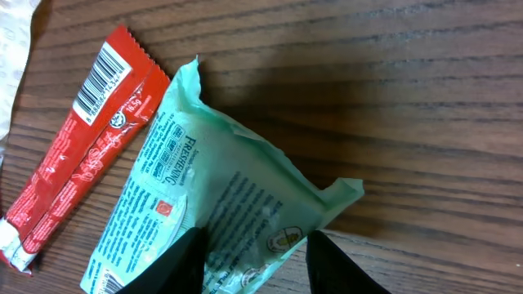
Rotate the picture so its left edge becomes the top. Is the teal packet at <213, 180> now below or above the barcode label at <111, 69>? below
From the camera's view, is it false that the barcode label at <111, 69> is to the left of the gripper? no
Which image direction, left or right, takes a centred tool away from the long red stick packet at <126, 77>? right
Would the long red stick packet at <126, 77> have to shift right in the image to move horizontally toward the teal packet at <213, 180>? yes
